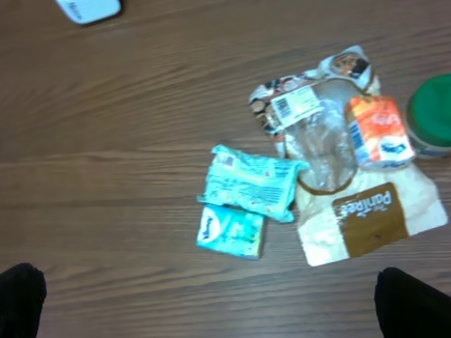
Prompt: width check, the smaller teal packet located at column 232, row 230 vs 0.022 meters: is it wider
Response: Yep.

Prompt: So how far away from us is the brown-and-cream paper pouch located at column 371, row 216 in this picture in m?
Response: Around 0.356 meters.

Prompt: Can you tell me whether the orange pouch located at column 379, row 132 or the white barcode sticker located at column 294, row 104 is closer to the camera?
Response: The orange pouch.

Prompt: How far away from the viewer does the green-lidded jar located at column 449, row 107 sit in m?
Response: Around 0.305 meters.

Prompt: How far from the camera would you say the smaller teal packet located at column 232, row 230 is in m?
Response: Around 0.392 meters.

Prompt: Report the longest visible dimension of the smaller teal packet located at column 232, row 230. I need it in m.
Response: Around 0.078 meters.

